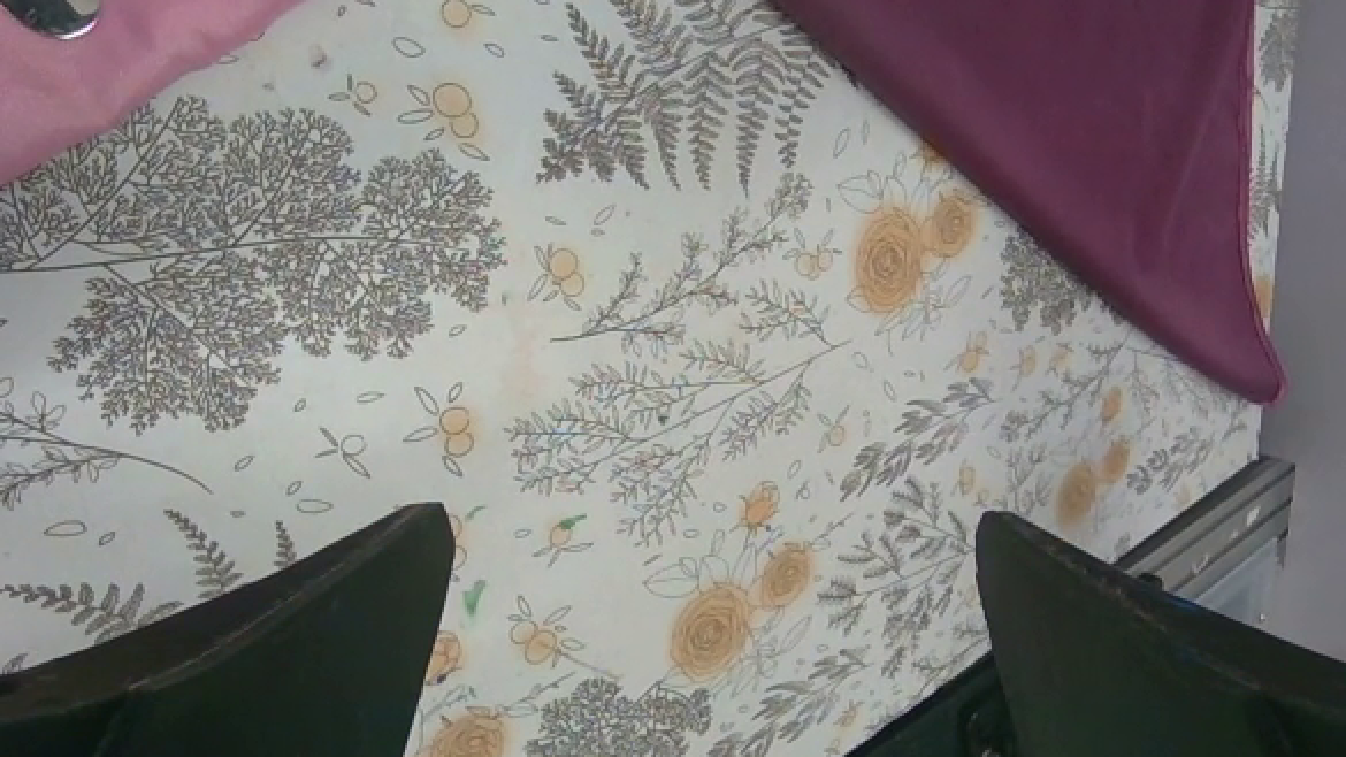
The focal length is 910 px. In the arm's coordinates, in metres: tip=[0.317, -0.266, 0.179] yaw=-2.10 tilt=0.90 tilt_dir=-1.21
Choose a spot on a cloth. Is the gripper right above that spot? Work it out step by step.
Cloth: pixel (1045, 12)
Going straight down, the gripper lands at: (386, 385)
Gap right in the picture ≈ 0.299 m
Gap up in the picture ≈ 0.140 m
Picture right, in the arm's axes = (cos(yaw), sin(yaw)) = (cos(-2.10), sin(-2.10)) = (-0.505, -0.863)
Picture up, in the arm's axes = (-sin(yaw), cos(yaw)) = (0.863, -0.505)
Move = gap right × picture right + gap up × picture up = 0.299 × (-0.505, -0.863) + 0.140 × (0.863, -0.505) = (-0.030, -0.329) m
Goal = tip + move = (0.317, -0.266) + (-0.030, -0.329) = (0.287, -0.595) m
Distance to move = √((-0.030)² + (-0.329)²) = 0.330 m
Lined up (within 0.02 m)? 0.330 ≥ 0.02, so no
